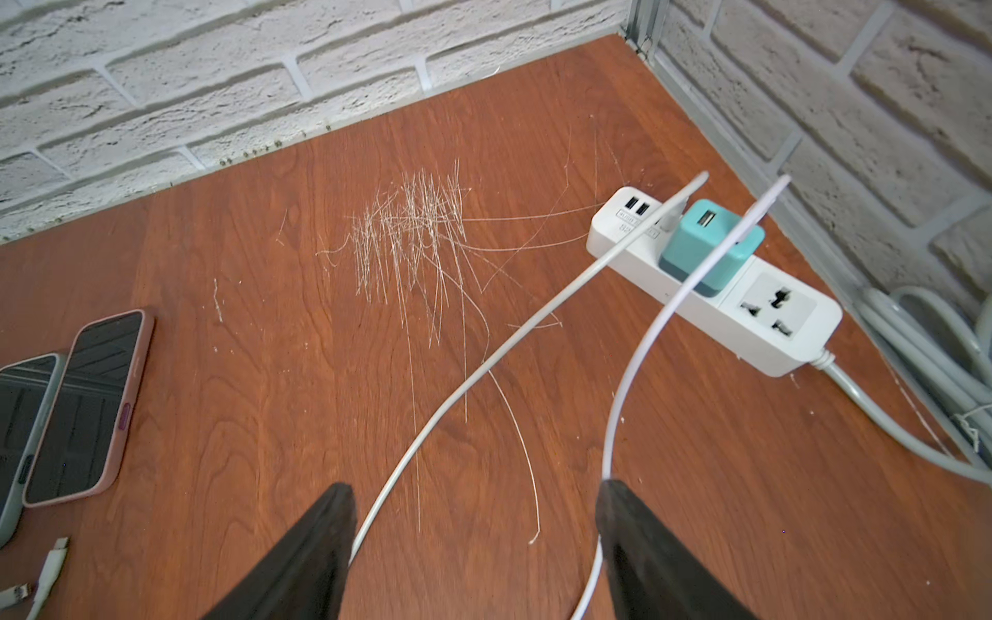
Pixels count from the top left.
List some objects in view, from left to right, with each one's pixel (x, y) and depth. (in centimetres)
- pink smartphone: [79, 452], 28.8 cm
- teal charger adapter: [707, 223], 20.7 cm
- white power strip: [774, 321], 22.2 cm

